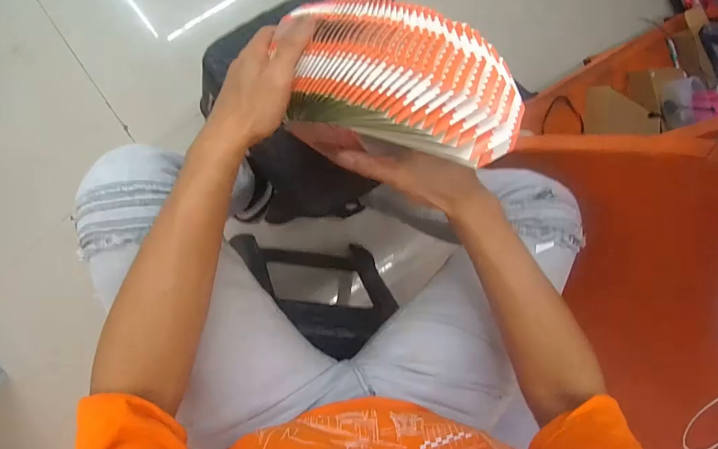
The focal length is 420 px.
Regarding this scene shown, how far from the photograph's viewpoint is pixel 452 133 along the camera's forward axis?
30.4 cm

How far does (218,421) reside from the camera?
371mm

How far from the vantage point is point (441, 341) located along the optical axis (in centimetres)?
50.2

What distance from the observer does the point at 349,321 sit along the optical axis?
596mm

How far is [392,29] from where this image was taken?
29.1 centimetres

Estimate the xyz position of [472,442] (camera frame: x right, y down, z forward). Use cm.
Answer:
(10.9, 18.4, 32.4)

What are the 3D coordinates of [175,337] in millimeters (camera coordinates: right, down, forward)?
(-138, 84, 288)

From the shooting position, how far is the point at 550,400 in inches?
13.93

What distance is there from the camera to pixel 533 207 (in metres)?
0.506

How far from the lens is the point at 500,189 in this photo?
550 mm

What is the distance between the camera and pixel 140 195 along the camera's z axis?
32.4 cm

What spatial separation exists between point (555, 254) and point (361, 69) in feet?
1.127

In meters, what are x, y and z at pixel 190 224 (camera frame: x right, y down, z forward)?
(-0.125, -0.002, 0.295)
